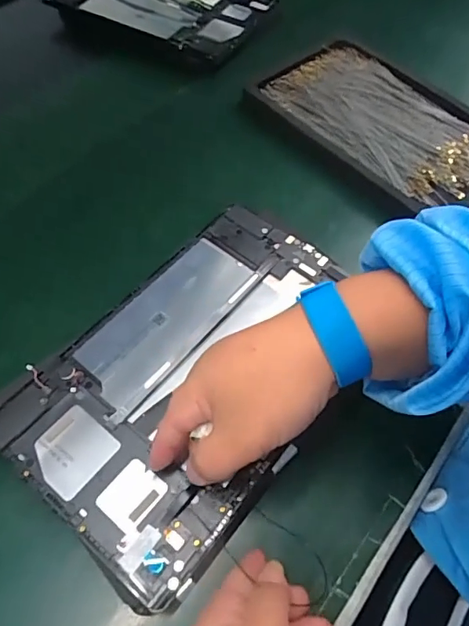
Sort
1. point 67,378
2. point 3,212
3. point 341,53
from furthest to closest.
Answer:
point 341,53
point 3,212
point 67,378

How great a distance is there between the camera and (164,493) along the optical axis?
28.0 centimetres

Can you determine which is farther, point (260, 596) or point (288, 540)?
point (288, 540)

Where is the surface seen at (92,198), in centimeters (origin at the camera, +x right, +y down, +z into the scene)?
(-13.6, -11.2, 47.4)

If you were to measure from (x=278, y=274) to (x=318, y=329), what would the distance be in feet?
0.444

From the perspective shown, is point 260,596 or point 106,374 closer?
point 260,596

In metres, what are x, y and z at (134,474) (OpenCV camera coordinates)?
(-0.057, 0.093, 0.288)

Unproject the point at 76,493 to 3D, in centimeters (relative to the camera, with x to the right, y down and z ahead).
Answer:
(-8.8, 10.1, 28.2)

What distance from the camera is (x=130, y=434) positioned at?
0.985 feet

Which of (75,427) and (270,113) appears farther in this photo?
(270,113)

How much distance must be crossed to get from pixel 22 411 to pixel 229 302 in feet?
0.485

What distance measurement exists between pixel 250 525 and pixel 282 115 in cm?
35.8

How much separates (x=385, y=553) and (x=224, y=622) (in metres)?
0.106

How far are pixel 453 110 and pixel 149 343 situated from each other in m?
0.377

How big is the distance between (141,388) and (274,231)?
155 millimetres

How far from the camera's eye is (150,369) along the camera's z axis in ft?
1.045

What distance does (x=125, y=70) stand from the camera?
54.0 centimetres

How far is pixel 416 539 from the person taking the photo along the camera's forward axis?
1.009ft

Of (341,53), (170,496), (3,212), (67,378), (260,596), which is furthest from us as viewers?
(341,53)

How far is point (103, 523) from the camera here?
275 millimetres

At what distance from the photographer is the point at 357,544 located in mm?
294

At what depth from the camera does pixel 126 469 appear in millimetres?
291

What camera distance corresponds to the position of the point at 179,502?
27.7 centimetres
